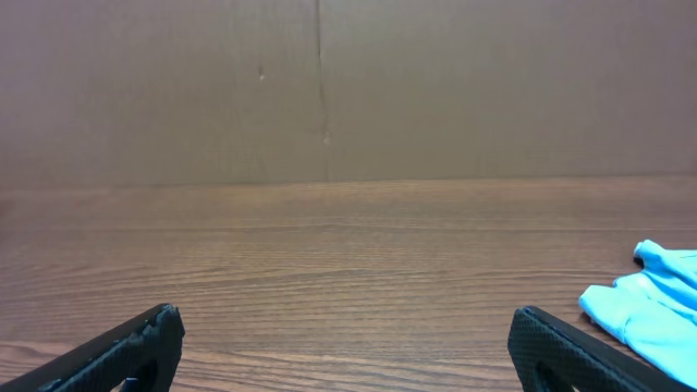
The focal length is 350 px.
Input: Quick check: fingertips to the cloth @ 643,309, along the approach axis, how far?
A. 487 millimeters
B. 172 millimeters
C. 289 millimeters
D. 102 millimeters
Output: B
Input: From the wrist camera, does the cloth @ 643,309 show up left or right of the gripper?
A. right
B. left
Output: A
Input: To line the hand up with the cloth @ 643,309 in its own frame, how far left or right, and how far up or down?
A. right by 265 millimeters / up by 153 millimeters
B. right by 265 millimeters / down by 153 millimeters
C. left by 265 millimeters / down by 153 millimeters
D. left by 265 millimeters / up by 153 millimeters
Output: B
